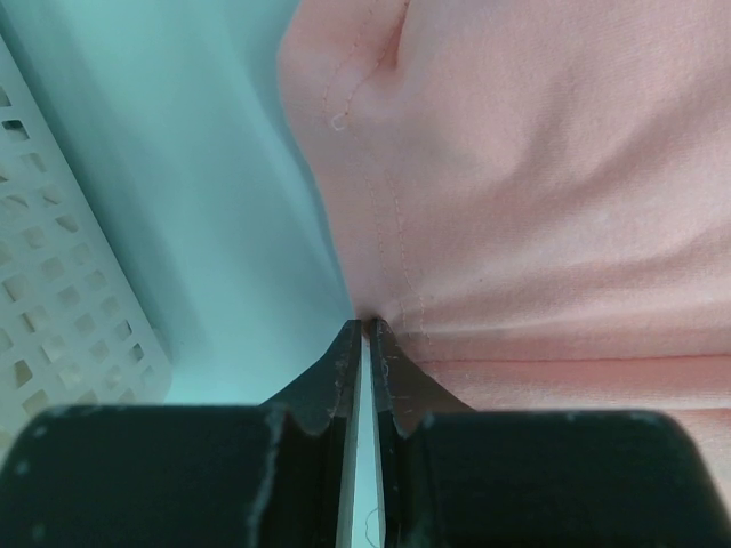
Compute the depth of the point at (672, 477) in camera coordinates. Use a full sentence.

From where the picture was taken, the point at (672, 477) is about 30 mm away.

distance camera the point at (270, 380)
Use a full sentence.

The point at (270, 380) is at a depth of 184 mm.

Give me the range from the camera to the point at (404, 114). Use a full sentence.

In this image, the depth of the point at (404, 114) is roughly 113 mm.

